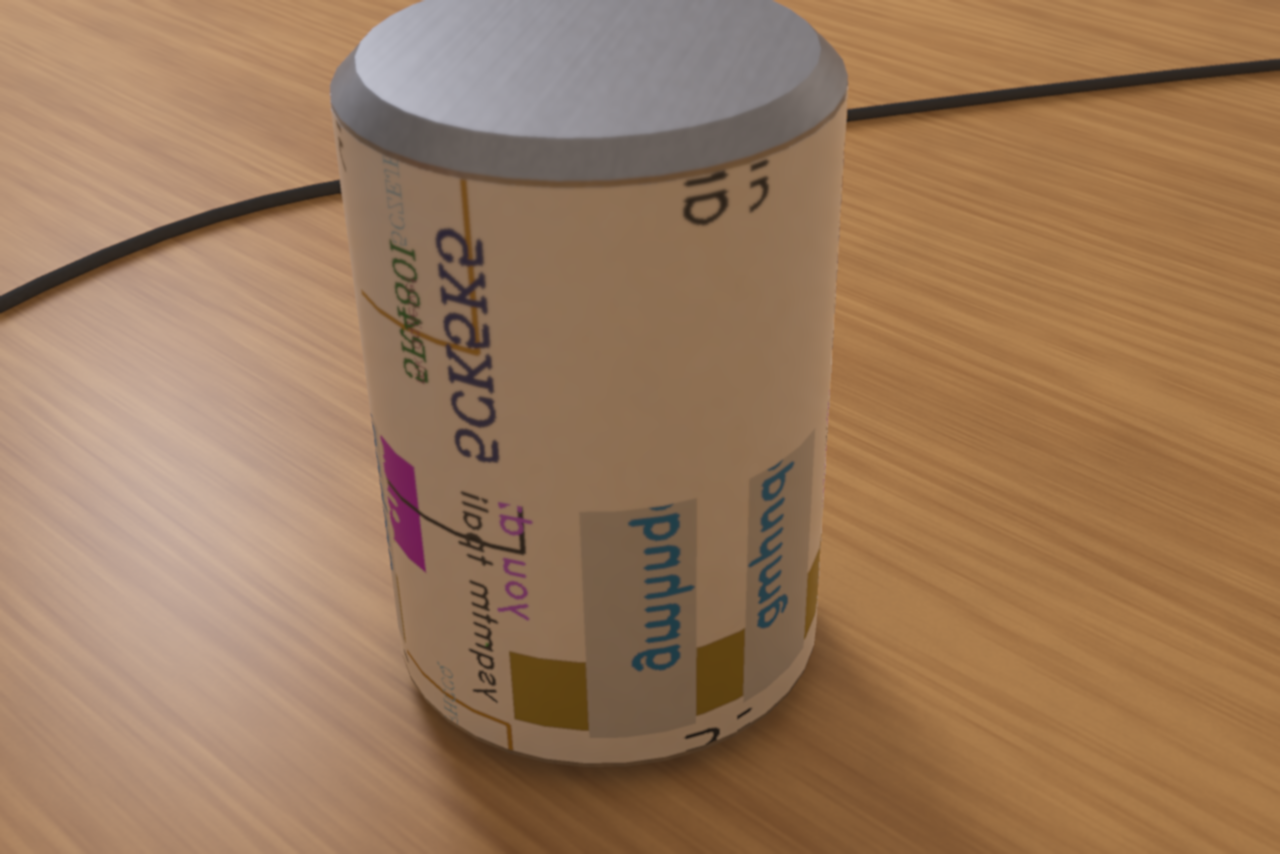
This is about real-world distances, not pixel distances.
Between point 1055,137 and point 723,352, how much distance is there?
0.285m

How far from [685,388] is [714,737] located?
6.8 cm

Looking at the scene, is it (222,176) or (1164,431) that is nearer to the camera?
(1164,431)

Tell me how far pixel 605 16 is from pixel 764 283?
0.051 meters

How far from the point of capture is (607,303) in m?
0.209

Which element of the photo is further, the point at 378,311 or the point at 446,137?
the point at 378,311

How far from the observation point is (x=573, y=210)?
0.201 metres

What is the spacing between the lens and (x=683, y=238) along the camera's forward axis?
8.11 inches

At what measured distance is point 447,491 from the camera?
234mm

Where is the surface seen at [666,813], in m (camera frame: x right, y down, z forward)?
(0.004, 0.061, 0.252)

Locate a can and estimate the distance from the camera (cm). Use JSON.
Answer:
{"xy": [597, 357], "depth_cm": 21.3}

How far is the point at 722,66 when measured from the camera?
0.722 ft

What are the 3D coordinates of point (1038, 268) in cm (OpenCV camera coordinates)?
(10.0, -4.0, 40.2)

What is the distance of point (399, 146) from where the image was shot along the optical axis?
20.7cm

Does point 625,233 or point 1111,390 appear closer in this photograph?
point 625,233

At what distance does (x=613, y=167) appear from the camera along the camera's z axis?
7.86 inches

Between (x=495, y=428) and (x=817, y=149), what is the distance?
0.058 m

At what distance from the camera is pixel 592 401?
8.55 inches
